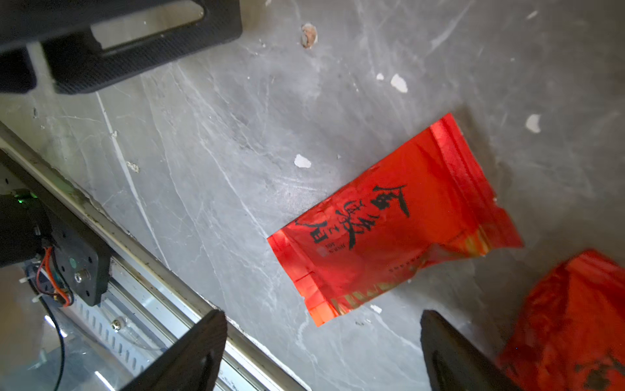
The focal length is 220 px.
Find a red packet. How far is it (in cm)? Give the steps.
Pixel: (415, 215)
Edges: (295, 286), (486, 179)
Apparent span = √((486 - 295)² + (286 - 179)²) = 219 px
Physical span ≈ 11.0 cm
Depth = focal length × physical span / apparent span = 220 × 11.0 / 219 = 11.1 cm
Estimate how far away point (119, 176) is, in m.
0.189
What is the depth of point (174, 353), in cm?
7.0
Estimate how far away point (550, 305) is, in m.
0.083
